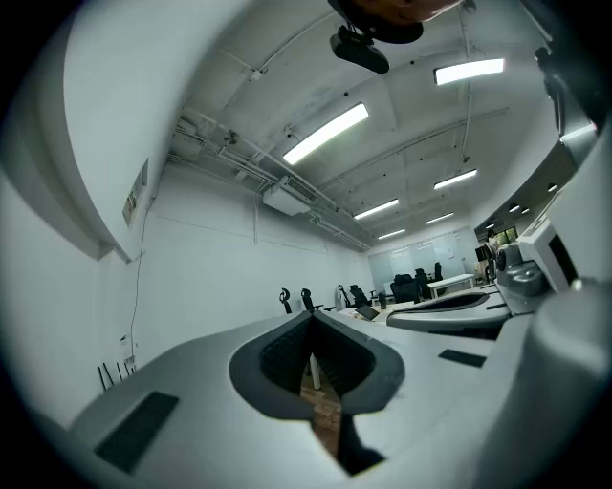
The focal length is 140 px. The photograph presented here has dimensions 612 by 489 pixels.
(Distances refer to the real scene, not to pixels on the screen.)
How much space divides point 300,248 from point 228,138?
8.171 feet

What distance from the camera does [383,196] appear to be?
12.613 feet

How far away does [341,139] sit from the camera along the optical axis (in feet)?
6.465

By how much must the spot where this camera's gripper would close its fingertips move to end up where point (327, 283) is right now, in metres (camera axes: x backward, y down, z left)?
(-3.611, 1.006, -0.496)

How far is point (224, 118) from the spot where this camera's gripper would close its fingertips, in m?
2.132

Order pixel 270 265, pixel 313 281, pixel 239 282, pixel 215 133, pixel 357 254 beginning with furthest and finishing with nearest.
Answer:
pixel 357 254 → pixel 313 281 → pixel 270 265 → pixel 239 282 → pixel 215 133

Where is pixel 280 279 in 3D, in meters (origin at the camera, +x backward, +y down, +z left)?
(-2.585, 0.666, 0.511)

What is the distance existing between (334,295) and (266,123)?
397.5cm

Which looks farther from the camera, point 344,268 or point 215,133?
point 344,268

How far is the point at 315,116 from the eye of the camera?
1.519 metres

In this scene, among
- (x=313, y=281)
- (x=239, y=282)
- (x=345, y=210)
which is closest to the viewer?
(x=239, y=282)

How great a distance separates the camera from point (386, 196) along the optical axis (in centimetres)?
383.8

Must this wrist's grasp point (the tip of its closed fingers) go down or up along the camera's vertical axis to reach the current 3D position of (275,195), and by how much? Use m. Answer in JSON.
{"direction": "up", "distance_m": 0.888}

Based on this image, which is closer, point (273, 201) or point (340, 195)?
point (273, 201)

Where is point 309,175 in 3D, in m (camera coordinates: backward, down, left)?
(-2.701, -1.352, -0.018)

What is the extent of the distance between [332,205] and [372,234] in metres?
2.708

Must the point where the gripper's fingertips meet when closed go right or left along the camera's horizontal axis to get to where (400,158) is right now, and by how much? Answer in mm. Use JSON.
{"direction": "right", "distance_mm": 1936}

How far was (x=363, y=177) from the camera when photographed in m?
3.075

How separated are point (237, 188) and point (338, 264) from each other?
351.5 cm

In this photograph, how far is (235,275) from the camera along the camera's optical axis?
195.3 centimetres

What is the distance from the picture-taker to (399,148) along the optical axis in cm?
202.3

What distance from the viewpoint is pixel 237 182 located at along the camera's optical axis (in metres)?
2.257

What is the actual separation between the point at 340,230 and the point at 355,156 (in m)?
2.093

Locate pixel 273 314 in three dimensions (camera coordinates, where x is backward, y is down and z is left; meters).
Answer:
(-2.231, 1.197, 0.591)

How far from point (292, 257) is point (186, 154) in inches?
99.68

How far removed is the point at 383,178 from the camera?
3.118m

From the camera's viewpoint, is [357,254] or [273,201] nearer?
[273,201]
